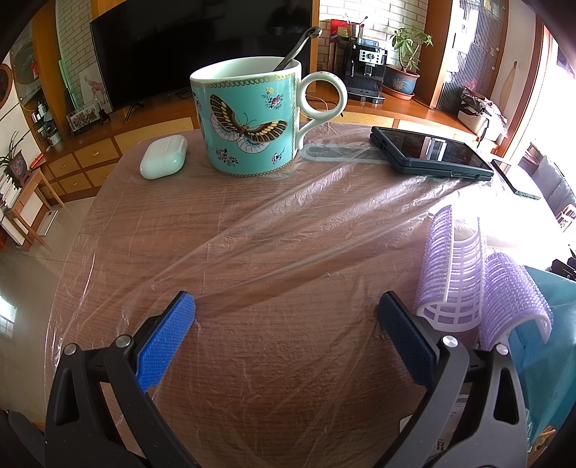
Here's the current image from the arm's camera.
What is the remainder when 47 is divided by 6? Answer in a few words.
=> The remainder is 5
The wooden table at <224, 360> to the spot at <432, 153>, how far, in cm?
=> ~24.2 cm
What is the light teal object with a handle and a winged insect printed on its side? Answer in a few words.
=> A mug
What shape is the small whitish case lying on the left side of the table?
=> It is a rounded rectangle with smooth, curved corners.
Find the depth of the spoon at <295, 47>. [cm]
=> ~13.0 cm
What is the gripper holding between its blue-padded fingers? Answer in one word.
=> Nothing
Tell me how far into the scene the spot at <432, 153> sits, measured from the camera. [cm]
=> ~17.5 cm
